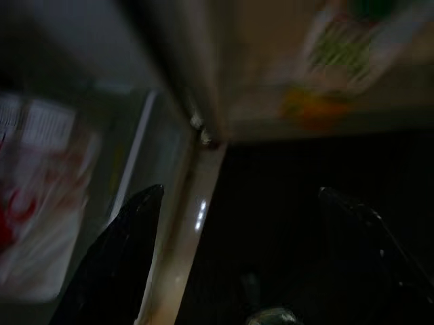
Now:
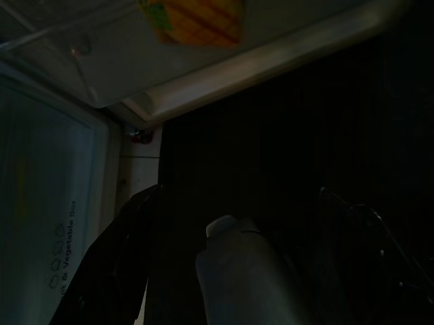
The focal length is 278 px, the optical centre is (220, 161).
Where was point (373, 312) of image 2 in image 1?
on the gripper
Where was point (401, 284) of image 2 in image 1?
on the gripper
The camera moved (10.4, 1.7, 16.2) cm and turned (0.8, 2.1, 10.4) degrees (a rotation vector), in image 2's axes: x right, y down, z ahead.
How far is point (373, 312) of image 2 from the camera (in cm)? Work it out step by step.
In image 1: it moves with the camera, so can't triangulate
Depth by eye ≈ 7.3 cm
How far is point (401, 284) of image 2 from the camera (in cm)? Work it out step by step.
In image 1: it moves with the camera, so can't triangulate
Depth by eye ≈ 6.5 cm
